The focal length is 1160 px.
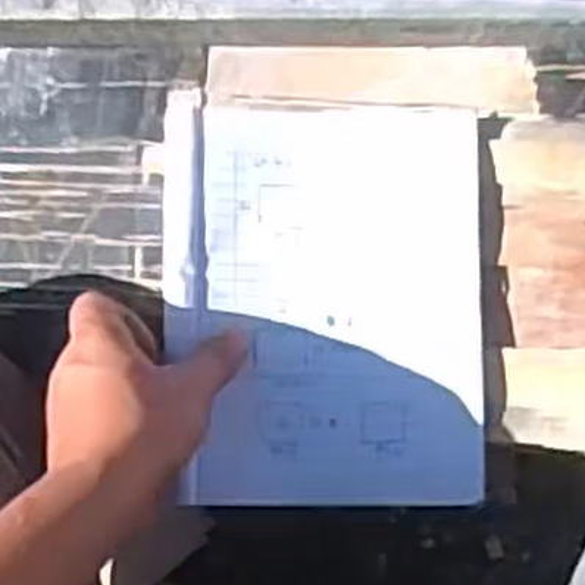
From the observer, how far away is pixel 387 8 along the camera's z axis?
577mm

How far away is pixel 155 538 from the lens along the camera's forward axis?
69.8 cm

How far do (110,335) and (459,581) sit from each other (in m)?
0.28

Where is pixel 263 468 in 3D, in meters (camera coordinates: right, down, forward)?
(-0.014, 0.087, 0.575)

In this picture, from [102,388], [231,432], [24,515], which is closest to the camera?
[24,515]

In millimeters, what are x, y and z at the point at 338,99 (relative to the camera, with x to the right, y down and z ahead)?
(25, -103, 620)

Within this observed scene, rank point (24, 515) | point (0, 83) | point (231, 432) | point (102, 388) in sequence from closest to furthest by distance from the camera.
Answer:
point (24, 515), point (102, 388), point (231, 432), point (0, 83)

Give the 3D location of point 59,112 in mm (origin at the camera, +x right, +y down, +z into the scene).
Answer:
(-129, -99, 643)

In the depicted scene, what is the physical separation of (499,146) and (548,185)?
0.03 meters

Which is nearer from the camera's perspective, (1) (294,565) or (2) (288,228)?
(2) (288,228)

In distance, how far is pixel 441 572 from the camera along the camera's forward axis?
0.69 m

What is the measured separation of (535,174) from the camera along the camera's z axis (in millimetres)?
603

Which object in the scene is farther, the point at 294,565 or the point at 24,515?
the point at 294,565

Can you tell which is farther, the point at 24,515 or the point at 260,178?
the point at 260,178

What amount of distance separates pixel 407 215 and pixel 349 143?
5.0 cm

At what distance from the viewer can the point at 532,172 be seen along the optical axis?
60.3 centimetres

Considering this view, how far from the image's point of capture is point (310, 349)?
1.925ft

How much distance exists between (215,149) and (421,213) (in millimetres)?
111

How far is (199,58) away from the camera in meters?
0.63

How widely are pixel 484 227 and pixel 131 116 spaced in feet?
0.66

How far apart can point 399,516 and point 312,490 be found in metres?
0.13

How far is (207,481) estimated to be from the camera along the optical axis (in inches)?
22.48

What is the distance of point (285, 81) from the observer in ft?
2.04
